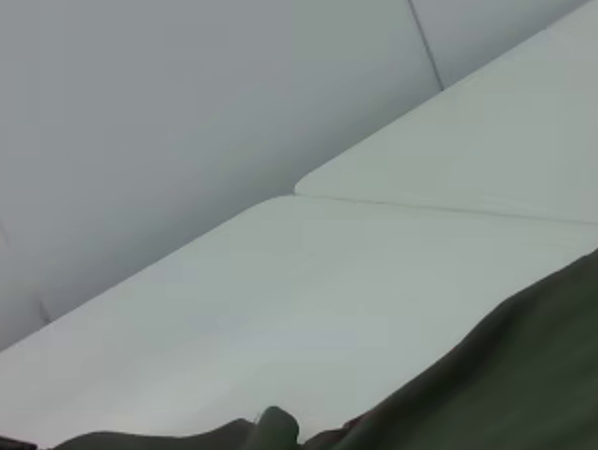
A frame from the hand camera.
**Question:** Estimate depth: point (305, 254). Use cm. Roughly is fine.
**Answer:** Around 79 centimeters

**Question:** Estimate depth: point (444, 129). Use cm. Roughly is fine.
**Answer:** Around 91 centimeters

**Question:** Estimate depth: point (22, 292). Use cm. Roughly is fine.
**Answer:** Around 91 centimeters

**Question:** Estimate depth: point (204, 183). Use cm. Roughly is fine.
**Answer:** Around 96 centimeters

